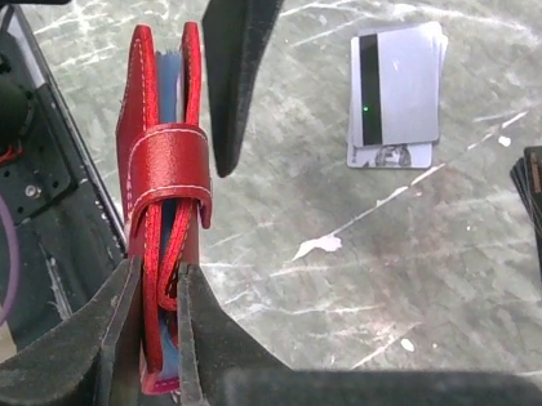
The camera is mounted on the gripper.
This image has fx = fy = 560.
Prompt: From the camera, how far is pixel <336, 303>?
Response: 0.380 m

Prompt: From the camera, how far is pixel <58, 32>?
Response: 0.513 m

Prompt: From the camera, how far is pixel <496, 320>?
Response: 0.354 m

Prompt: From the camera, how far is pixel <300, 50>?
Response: 0.437 m

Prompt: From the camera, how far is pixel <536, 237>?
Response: 0.360 m

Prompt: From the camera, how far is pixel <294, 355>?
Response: 0.377 m

